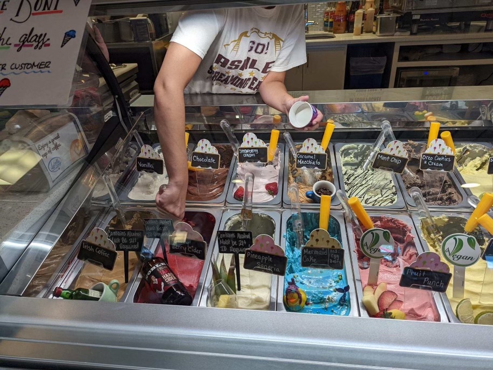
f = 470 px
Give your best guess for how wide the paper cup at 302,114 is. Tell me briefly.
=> About 9 cm.
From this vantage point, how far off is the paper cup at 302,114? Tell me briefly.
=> The camera is 145 cm from the paper cup at 302,114.
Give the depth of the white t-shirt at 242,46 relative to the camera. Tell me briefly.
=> Depth: 148 cm.
